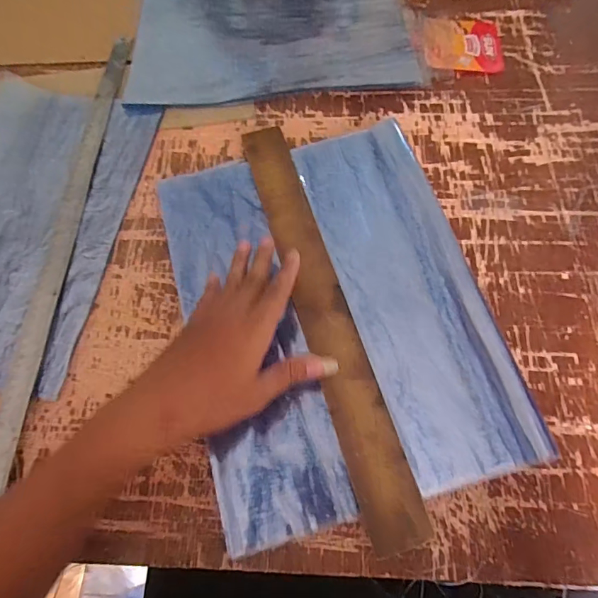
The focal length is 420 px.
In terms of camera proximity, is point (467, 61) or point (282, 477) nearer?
point (282, 477)

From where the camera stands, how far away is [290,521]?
33.2 centimetres

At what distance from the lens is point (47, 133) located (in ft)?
1.68

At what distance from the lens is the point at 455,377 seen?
36.5cm

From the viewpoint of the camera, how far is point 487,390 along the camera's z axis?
1.161ft

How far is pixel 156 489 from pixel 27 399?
0.15m

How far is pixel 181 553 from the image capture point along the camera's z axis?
1.102 feet

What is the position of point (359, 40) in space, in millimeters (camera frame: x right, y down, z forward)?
(79, -338, 551)

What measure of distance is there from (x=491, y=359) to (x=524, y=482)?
101mm

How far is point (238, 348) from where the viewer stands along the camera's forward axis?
0.32 meters

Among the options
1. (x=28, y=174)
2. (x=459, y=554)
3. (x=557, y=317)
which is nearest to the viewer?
(x=459, y=554)

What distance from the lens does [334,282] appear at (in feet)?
1.33

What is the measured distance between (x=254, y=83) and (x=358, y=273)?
304 millimetres

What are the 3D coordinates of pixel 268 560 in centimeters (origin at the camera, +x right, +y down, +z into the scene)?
(-2.4, 20.5, 33.0)

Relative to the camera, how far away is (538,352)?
0.38 metres

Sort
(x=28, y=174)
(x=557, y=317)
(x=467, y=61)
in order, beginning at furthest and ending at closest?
(x=467, y=61), (x=28, y=174), (x=557, y=317)

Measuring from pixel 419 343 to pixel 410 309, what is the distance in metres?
0.03

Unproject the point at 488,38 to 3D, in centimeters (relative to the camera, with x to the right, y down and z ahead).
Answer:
(25.1, -34.5, 55.7)

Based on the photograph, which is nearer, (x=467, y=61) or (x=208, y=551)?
(x=208, y=551)

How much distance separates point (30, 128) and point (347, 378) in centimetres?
48.4

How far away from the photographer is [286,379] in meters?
0.33

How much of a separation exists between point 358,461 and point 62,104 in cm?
54.3
